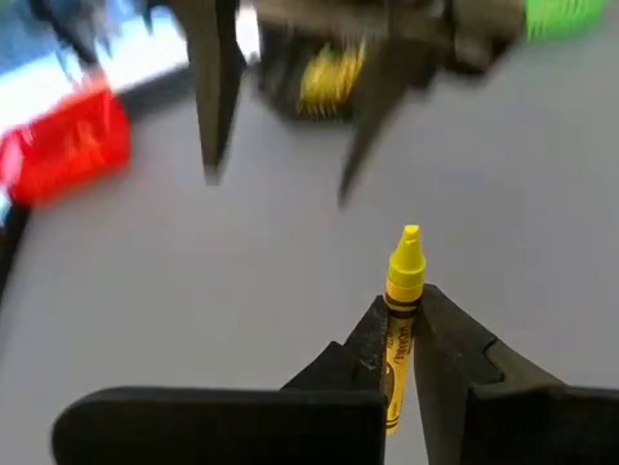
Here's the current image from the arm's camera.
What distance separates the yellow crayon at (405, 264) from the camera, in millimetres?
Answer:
89 millimeters
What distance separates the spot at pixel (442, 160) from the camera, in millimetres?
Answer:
365 millimeters
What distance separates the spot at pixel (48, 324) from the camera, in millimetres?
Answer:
413 millimeters
